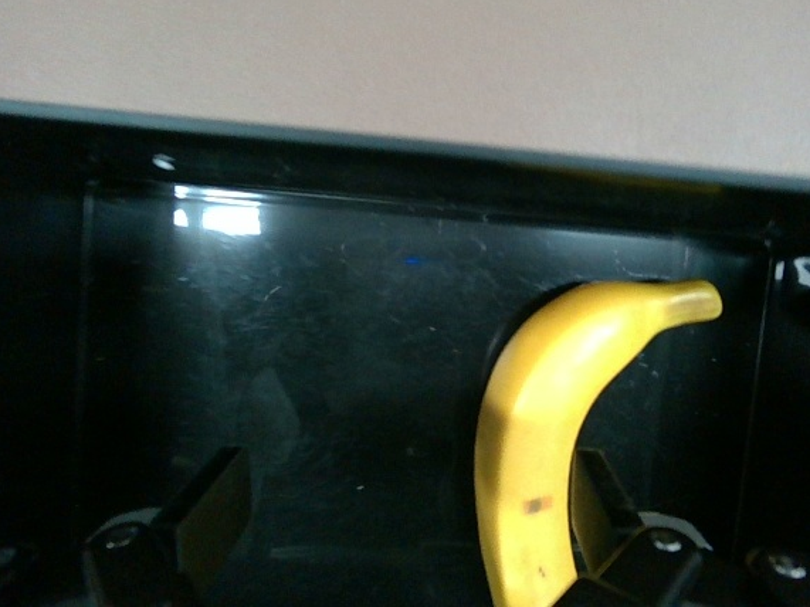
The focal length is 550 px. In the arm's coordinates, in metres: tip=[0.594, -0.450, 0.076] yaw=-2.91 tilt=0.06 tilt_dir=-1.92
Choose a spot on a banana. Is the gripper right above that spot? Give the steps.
Banana: at (541, 451)
Spot straight below the gripper: (416, 408)
Error right in the picture ≈ 0.047 m
Error up in the picture ≈ -0.007 m
Picture right, in the arm's axes = (cos(yaw), sin(yaw)) = (cos(-2.91), sin(-2.91)) = (-0.973, -0.230)
Picture up, in the arm's axes = (-sin(yaw), cos(yaw)) = (0.230, -0.973)
Move = error right × picture right + error up × picture up = 0.047 × (-0.973, -0.230) + (-0.007) × (0.230, -0.973) = (-0.047, -0.004) m
Target = tip + move = (0.594, -0.450) + (-0.047, -0.004) = (0.547, -0.454) m
Distance to move = √((-0.047)² + (-0.004)²) = 0.047 m
Lined up (within 0.02 m)? 0.047 ≥ 0.02, so no
